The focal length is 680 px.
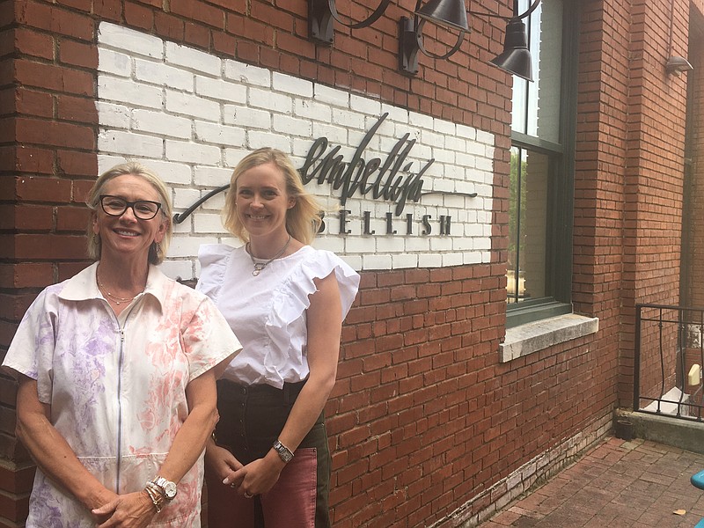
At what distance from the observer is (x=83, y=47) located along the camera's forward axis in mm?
2191

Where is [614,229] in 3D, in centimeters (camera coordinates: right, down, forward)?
(252, -33, 650)

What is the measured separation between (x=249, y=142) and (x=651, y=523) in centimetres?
370

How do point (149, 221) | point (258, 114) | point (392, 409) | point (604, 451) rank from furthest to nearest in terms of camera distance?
point (604, 451), point (392, 409), point (258, 114), point (149, 221)

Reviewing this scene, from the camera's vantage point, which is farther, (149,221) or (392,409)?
(392,409)

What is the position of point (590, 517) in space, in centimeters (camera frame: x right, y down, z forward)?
(161, 172, 460)

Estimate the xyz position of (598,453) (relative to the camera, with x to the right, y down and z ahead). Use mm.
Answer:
(2226, 1710, 6117)

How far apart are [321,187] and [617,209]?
4.30 m

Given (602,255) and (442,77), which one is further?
(602,255)

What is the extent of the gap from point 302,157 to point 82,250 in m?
1.19

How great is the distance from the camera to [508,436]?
16.0 feet

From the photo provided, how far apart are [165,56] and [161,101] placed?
0.54 ft

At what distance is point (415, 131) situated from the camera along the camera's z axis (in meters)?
3.86

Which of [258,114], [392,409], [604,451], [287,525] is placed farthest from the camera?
[604,451]

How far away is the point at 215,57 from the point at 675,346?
707cm

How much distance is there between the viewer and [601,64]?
6.07 metres

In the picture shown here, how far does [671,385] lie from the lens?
7844mm

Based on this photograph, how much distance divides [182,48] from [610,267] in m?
5.06

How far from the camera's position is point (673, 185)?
764 cm

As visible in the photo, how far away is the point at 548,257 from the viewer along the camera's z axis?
20.4 ft

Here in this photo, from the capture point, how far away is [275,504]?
2328 millimetres

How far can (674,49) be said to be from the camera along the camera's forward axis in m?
7.27
